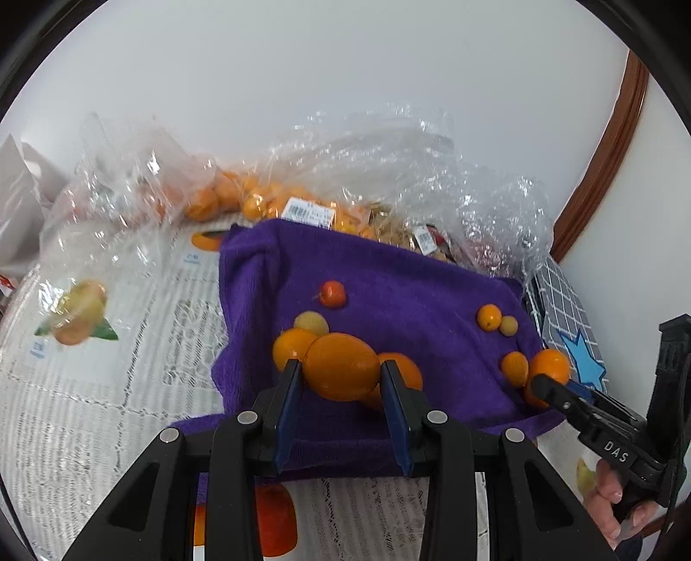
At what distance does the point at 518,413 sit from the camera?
0.200m

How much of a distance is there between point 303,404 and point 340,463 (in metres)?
0.049

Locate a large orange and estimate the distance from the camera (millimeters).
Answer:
(337,354), 110 millimeters

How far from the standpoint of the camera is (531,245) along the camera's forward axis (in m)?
0.328

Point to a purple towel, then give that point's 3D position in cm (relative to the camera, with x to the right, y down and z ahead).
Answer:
(389, 276), at (5.1, -2.3, 28.4)

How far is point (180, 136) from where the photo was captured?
26.4 centimetres

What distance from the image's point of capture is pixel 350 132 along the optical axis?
30.5cm

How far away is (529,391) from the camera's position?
0.199m

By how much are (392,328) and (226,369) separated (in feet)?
0.497

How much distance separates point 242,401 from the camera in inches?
4.53

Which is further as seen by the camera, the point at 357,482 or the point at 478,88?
the point at 478,88

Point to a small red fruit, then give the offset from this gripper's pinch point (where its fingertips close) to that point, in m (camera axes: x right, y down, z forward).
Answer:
(333,294), offset (-0.007, -0.038, 0.085)

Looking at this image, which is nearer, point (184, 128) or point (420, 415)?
point (420, 415)

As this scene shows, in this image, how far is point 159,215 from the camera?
0.643 ft

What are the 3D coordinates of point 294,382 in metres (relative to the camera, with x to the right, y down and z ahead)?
(-0.018, 0.033, 0.099)

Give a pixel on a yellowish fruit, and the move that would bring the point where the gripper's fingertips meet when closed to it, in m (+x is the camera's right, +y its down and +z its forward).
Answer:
(311, 323), offset (-0.021, -0.018, 0.050)

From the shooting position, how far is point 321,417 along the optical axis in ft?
0.507

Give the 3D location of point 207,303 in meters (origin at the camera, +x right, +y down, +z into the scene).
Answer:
(-0.106, 0.004, 0.191)

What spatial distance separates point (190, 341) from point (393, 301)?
0.188m

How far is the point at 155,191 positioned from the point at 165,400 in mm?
186
